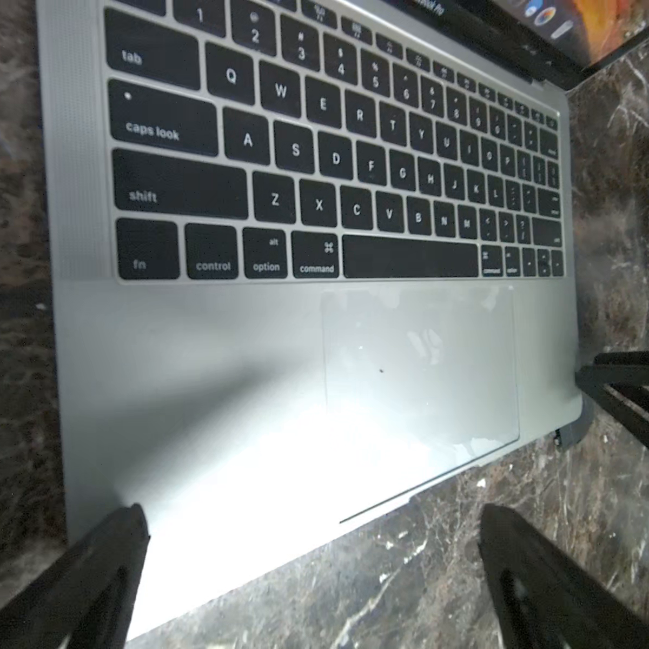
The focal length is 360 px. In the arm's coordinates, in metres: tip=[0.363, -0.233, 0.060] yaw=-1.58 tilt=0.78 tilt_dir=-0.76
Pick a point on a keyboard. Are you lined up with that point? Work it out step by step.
Keyboard: pixel (323, 156)
Spot straight below the gripper: (251, 476)
Gap right in the picture ≈ 0.027 m
Gap up in the picture ≈ 0.112 m
Picture right, in the arm's axes = (cos(yaw), sin(yaw)) = (cos(-1.58), sin(-1.58)) = (-0.009, -1.000)
Picture up, in the arm's axes = (-sin(yaw), cos(yaw)) = (1.000, -0.009)
Move = gap right × picture right + gap up × picture up = 0.027 × (-0.009, -1.000) + 0.112 × (1.000, -0.009) = (0.112, -0.028) m
Goal = tip + move = (0.363, -0.233) + (0.112, -0.028) = (0.475, -0.261) m
Length of the move = √(0.112² + (-0.028)²) = 0.115 m
Lined up (within 0.02 m)? 0.115 ≥ 0.02, so no
